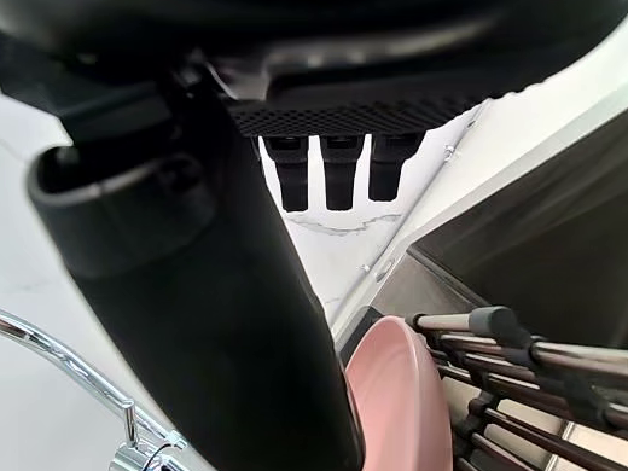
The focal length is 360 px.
Tell me how far into the scene the spot at (430, 132) sits, measured from the camera. Round it. Spell it out. Answer: twenty-one inches
At what distance from the camera does the spot at (332, 41) appear? Round it. Spell it out. Answer: two inches
How far from the camera would you say the spot at (160, 281) is? Round it. Spell it out. Answer: two inches
Compute the depth of the spot at (338, 451) in camera coordinates. Round it. Spell it out. Answer: three inches
